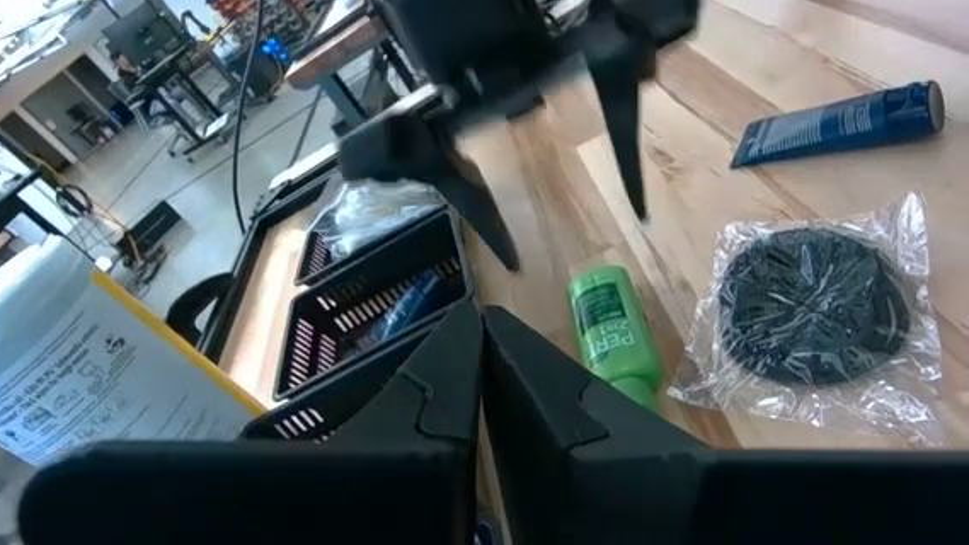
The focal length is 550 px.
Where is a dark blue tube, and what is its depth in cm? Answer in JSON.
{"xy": [894, 116], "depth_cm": 29.6}
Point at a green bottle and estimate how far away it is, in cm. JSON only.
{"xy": [619, 351], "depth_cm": 28.3}
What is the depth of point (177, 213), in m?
4.60
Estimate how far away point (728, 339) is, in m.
0.28
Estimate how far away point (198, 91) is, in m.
5.31
